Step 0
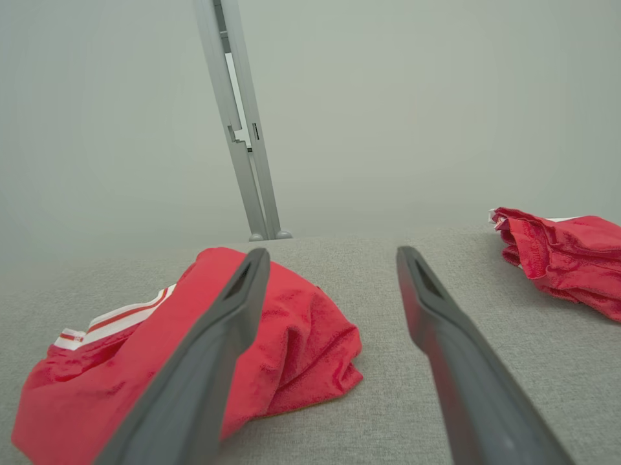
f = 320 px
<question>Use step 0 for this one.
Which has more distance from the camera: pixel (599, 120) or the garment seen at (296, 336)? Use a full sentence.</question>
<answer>For the garment seen at (296, 336) versus pixel (599, 120), the deeper object is pixel (599, 120).</answer>
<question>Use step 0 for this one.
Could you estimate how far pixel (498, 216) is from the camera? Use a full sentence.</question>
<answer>The estimated depth of pixel (498, 216) from the camera is 14.6 in.</answer>
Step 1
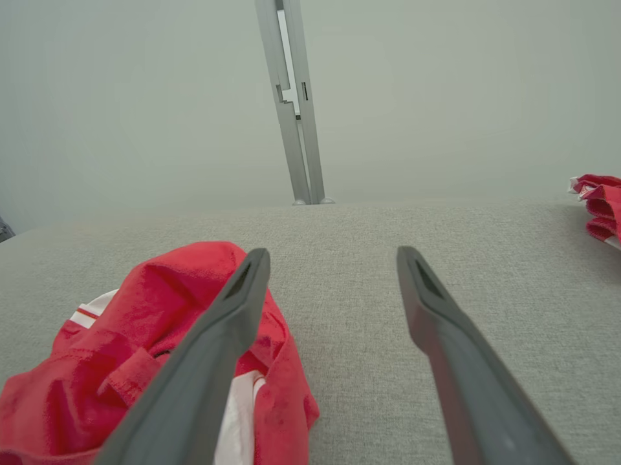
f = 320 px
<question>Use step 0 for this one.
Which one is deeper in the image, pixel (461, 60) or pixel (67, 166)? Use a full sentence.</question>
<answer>Comparing how far pixel (67, 166) and pixel (461, 60) are from the camera, the farther is pixel (67, 166).</answer>
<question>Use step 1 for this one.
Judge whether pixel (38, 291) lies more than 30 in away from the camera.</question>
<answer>No</answer>
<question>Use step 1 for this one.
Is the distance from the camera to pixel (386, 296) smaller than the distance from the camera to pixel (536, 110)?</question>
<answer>Yes</answer>
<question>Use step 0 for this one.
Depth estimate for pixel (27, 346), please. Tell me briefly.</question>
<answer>Along the camera's viewing axis, pixel (27, 346) is 12.5 in out.</answer>
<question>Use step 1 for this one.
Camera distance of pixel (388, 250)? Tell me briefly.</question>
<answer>The scene depth at pixel (388, 250) is 12.8 in.</answer>
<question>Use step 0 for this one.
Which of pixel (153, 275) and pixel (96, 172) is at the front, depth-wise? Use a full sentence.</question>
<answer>In the depth comparison of pixel (153, 275) and pixel (96, 172), the closer one is pixel (153, 275).</answer>
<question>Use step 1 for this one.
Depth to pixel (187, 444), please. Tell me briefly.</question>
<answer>In camera coordinates, pixel (187, 444) has a depth of 2.2 in.</answer>
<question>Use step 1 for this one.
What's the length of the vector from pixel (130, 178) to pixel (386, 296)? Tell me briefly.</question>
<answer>The distance separating pixel (130, 178) and pixel (386, 296) is roughly 31.9 in.</answer>
